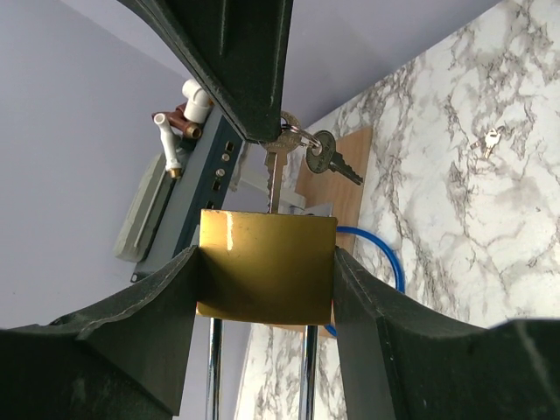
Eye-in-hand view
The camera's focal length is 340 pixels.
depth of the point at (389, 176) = 0.652 meters
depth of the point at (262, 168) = 1.013 meters
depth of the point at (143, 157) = 0.757 meters
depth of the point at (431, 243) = 0.524 meters
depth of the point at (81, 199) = 0.662 meters
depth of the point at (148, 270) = 0.533 meters
